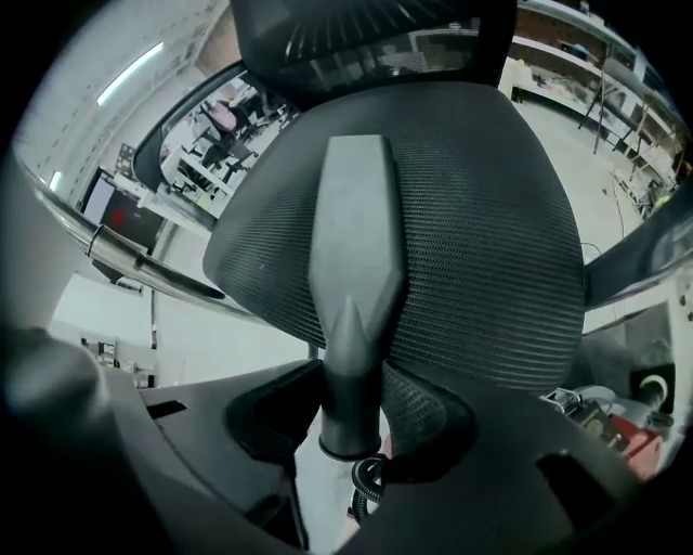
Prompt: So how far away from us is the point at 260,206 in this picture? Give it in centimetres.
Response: Depth: 20 cm.

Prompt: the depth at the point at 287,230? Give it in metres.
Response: Looks like 0.16 m.

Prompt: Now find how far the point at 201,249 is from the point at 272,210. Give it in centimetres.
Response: Estimated: 205 cm.

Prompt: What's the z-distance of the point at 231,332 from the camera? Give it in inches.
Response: 41 in or so.

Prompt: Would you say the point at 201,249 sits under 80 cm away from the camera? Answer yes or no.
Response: no

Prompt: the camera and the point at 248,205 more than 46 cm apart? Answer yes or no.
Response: no

